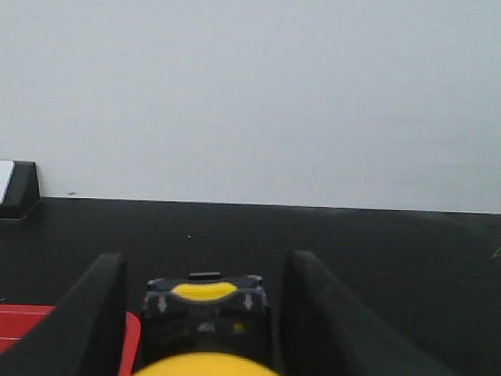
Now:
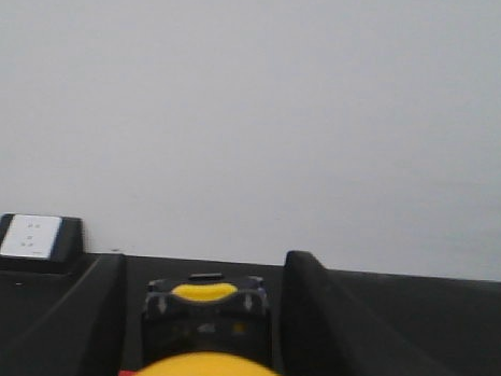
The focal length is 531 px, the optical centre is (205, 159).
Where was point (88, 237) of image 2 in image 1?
[44, 181]
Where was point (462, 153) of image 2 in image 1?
[414, 89]
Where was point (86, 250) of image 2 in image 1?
[42, 194]
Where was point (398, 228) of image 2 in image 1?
[351, 164]
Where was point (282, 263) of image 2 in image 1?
[239, 201]
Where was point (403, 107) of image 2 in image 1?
[358, 42]
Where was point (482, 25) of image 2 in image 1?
out of view
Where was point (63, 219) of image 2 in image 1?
[17, 163]
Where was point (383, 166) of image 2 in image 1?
[337, 103]
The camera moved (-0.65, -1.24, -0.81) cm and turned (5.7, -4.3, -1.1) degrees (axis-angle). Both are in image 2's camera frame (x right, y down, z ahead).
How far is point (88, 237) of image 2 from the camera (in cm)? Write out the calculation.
In image 1: (44, 181)
Lens distortion: small
With the camera's turn undone = (44, 181) rotated by (-5.7, 4.3, 1.1) degrees = (85, 231)
Parallax in y = 231 - 237 = -6 px, too small to triangulate
Depth by eye ~ 98.1 cm
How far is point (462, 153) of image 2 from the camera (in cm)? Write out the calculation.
In image 1: (414, 89)
Lens distortion: small
With the camera's turn undone = (414, 89) rotated by (-5.7, 4.3, 1.1) degrees = (461, 145)
Parallax in y = 145 - 153 = -8 px, too small to triangulate
Depth by eye ~ 85.4 cm
